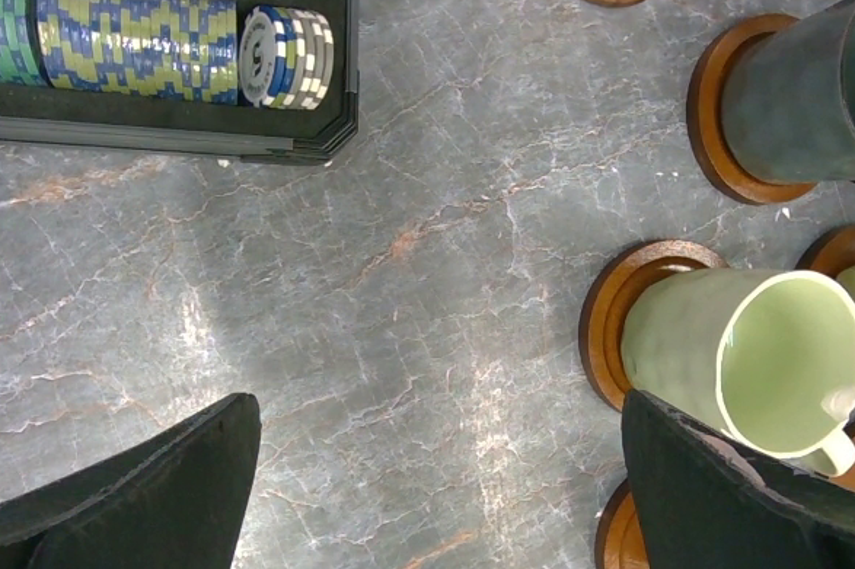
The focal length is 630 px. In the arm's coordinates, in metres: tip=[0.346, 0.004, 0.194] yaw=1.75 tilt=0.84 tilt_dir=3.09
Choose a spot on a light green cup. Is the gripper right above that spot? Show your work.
Light green cup: at (765, 361)
Where the gripper would land: (351, 338)
Offset right in the picture: about 0.222 m
Offset up in the picture: about -0.015 m
Picture right, in the arm's axes = (cos(yaw), sin(yaw)) = (cos(1.75), sin(1.75)) = (-0.178, 0.984)
Picture up, in the arm's axes = (-sin(yaw), cos(yaw)) = (-0.984, -0.178)
Move = offset right * picture right + offset up * picture up = 0.222 * (-0.178, 0.984) + (-0.015) * (-0.984, -0.178) = (-0.025, 0.221) m
Target = tip + move = (0.346, 0.004) + (-0.025, 0.221) = (0.321, 0.225) m
Distance to move = sqrt((-0.025)^2 + 0.221^2) = 0.222 m
Lined up (within 0.02 m)? 0.222 >= 0.02, so no
